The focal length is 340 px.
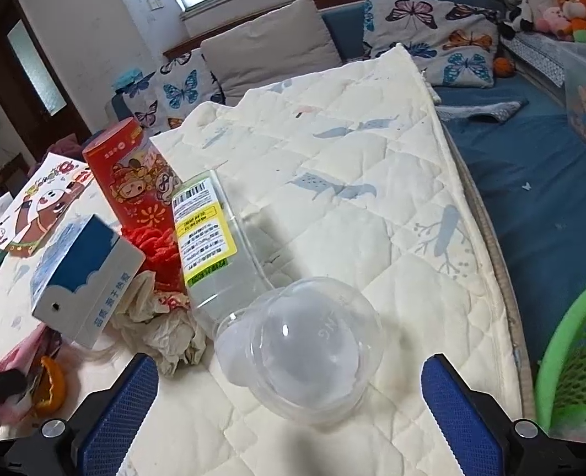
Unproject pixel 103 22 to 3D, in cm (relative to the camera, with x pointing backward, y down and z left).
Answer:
(-153.8, -134.8, 114.1)

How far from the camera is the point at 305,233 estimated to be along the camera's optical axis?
0.828 ft

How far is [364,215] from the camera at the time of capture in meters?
0.244

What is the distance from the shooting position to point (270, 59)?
138.1 cm

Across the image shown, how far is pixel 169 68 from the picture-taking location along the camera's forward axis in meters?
1.531

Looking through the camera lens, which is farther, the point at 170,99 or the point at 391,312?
the point at 170,99

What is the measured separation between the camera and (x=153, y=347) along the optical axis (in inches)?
7.01

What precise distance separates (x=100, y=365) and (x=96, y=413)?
185 millimetres

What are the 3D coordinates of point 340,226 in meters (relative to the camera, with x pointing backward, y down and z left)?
(-0.245, -0.009, -0.034)

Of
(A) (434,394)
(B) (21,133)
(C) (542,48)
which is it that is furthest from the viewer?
(B) (21,133)

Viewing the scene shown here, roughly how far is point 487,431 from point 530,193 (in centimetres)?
72.1

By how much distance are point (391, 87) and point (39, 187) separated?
0.686 metres

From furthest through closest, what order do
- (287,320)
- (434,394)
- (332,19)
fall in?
(332,19) > (287,320) > (434,394)

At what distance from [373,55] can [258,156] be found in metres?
1.206

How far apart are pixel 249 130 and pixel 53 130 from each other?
2.931 meters

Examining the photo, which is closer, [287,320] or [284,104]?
[287,320]

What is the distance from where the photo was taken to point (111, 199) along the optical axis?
0.878 ft

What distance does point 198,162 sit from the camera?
430 mm

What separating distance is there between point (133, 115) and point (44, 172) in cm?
127.5

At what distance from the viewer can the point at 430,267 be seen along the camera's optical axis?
19.0 centimetres

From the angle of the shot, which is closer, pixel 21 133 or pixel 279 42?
pixel 279 42

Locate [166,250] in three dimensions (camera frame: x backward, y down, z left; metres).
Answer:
(-0.215, 0.008, 0.084)

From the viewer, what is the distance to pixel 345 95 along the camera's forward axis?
16.83 inches
